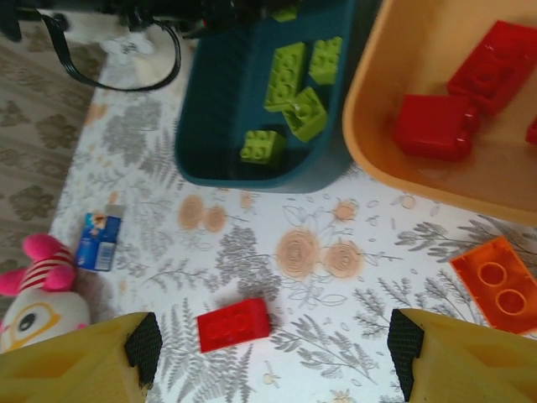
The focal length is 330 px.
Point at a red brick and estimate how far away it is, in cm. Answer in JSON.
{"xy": [233, 323], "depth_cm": 27.1}
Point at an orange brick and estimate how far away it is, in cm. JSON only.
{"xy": [501, 284], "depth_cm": 17.5}
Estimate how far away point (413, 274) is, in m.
0.221
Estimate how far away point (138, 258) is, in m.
0.405
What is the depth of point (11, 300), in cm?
60.1
